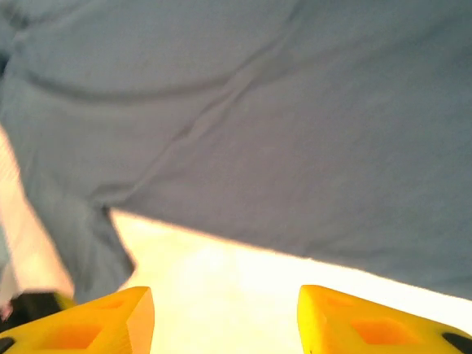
Seen from the hand camera, aiming at the blue shirt near (247, 124) calls for a shift up.
Relative to my fingers, the blue shirt near (247, 124) is on my right.
Looking down the gripper's axis, the fingertips are behind the blue shirt near (247, 124) by 150 mm.
